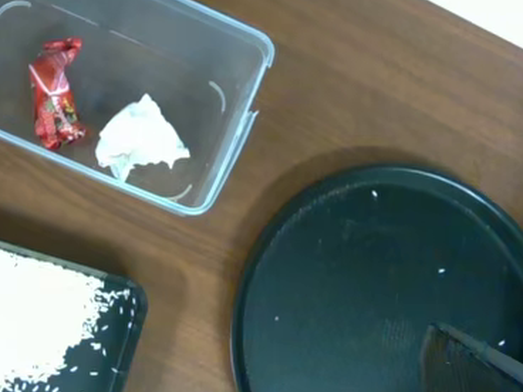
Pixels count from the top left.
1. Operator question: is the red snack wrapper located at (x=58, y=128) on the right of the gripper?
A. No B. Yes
A
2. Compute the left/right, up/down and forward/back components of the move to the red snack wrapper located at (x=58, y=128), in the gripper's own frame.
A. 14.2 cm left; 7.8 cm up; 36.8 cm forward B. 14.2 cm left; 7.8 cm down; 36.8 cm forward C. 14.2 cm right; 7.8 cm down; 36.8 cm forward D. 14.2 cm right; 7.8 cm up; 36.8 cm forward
B
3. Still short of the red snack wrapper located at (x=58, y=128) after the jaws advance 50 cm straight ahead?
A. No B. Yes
A
